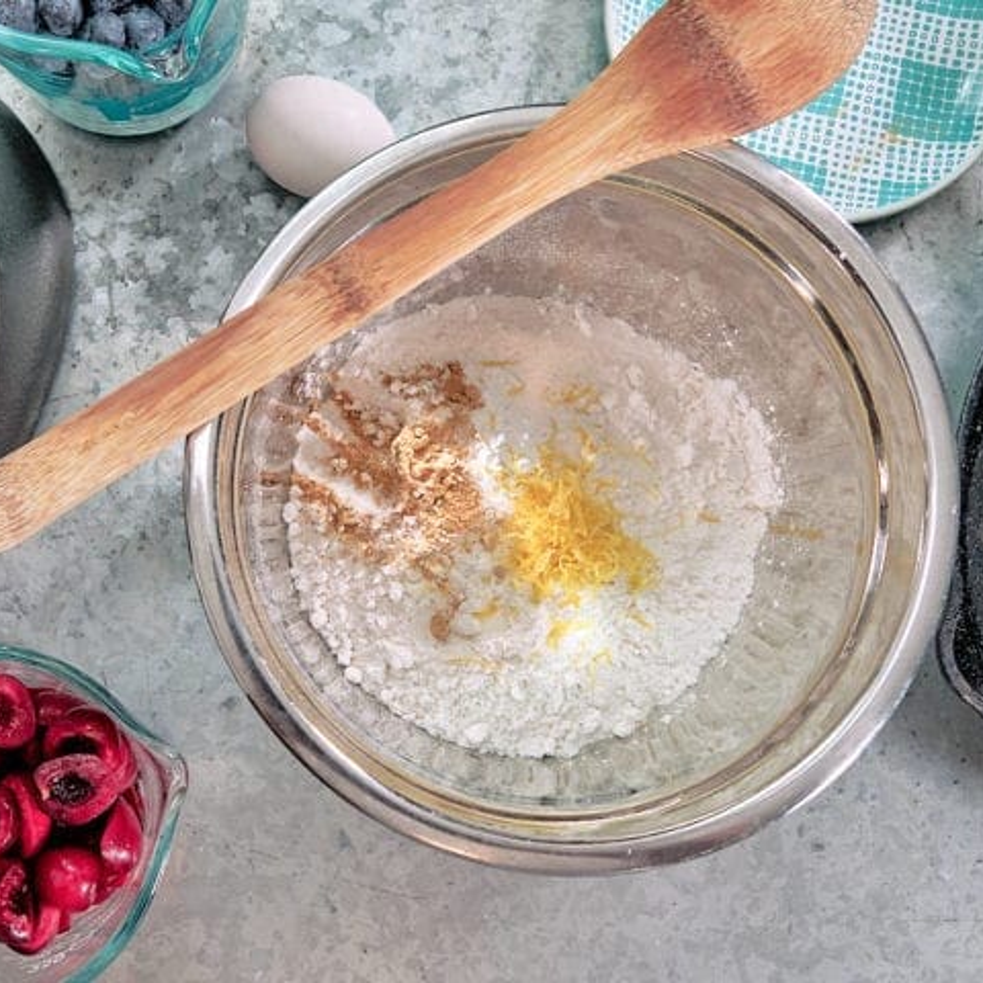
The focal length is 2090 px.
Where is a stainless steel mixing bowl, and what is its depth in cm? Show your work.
Pixel: (814, 558)
Edges: (347, 797), (875, 263)
Apparent size = sqrt((875 - 347)**2 + (797 - 263)**2) = 751 px
Actual size ~ 25.7 cm
Distance from the camera = focal length * actual size / apparent size = 2090 * 25.7 / 751 = 71.5 cm
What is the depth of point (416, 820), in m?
0.66
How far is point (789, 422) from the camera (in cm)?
74.6
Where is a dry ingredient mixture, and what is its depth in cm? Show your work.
Pixel: (523, 519)
Edges: (293, 494), (756, 547)
Apparent size = sqrt((756 - 293)**2 + (547 - 494)**2) = 466 px
Actual size ~ 16.5 cm
Distance from the camera = focal length * actual size / apparent size = 2090 * 16.5 / 466 = 74.0 cm
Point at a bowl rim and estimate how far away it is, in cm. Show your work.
Pixel: (664, 836)
Edges: (191, 535), (947, 560)
Apparent size = sqrt((947 - 191)**2 + (560 - 535)**2) = 756 px
Actual size ~ 24.5 cm
Distance from the camera = focal length * actual size / apparent size = 2090 * 24.5 / 756 = 67.7 cm
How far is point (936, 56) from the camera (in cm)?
80.4
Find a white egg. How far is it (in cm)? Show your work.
Pixel: (312, 132)
Edges: (246, 140), (388, 121)
Apparent size = sqrt((388 - 246)**2 + (140 - 121)**2) = 143 px
Actual size ~ 5.2 cm
Distance from the camera = focal length * actual size / apparent size = 2090 * 5.2 / 143 = 76.0 cm
